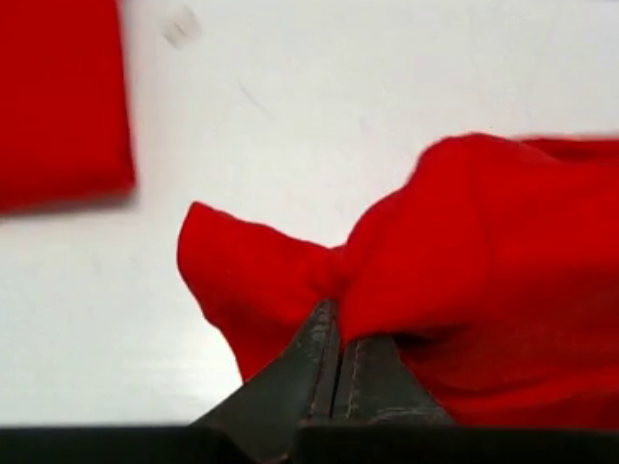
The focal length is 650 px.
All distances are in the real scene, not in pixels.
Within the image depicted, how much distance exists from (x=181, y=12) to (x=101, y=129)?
0.139m

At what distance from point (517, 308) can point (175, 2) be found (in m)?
0.448

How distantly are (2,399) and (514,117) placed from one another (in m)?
0.391

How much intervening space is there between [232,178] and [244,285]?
12.32 inches

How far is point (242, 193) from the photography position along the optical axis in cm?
45.0

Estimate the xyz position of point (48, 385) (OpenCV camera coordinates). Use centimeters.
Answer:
(-15.4, 9.2, 39.9)

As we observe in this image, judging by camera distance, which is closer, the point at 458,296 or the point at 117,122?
the point at 458,296

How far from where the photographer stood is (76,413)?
39.2 cm

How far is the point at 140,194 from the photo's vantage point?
448 millimetres

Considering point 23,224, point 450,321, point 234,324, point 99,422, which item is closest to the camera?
point 450,321

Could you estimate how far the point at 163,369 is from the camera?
403mm

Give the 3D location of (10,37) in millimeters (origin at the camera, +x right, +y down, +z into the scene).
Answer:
(-198, -130, 452)

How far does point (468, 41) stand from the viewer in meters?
0.504

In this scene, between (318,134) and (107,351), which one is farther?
(318,134)

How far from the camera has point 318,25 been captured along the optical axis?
50.7 centimetres

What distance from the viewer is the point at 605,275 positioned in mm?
139

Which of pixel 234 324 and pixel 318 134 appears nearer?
pixel 234 324

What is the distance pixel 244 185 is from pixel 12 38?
18.1 centimetres

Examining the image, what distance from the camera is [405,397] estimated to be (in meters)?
0.089

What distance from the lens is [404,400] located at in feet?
0.286

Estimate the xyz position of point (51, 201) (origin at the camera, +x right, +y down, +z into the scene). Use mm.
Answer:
(-163, -19, 429)

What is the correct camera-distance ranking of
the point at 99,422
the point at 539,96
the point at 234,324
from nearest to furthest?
the point at 234,324, the point at 99,422, the point at 539,96

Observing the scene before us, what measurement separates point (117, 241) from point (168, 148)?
0.075m
